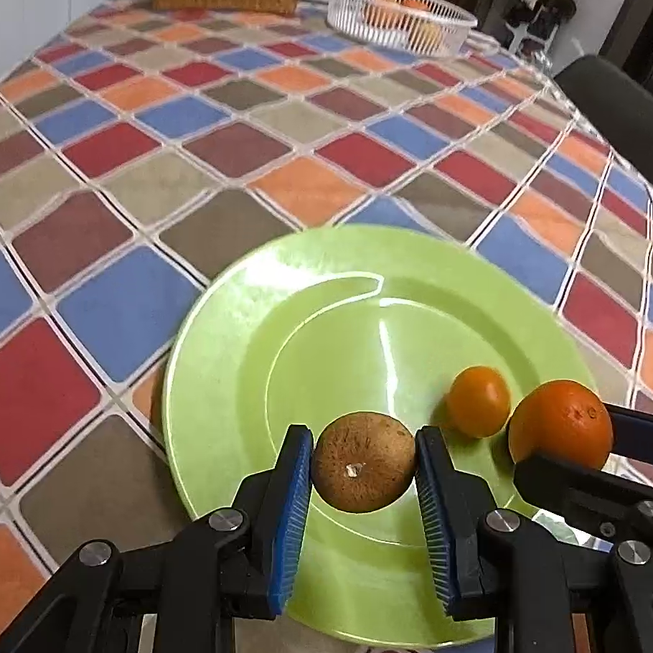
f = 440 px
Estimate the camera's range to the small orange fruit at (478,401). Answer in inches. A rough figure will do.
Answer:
7
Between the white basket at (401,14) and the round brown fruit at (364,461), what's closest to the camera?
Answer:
round brown fruit
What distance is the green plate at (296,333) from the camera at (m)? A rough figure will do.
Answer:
0.22
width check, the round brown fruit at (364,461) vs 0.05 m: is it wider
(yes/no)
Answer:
no
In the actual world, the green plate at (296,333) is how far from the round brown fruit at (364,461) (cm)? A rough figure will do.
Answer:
12
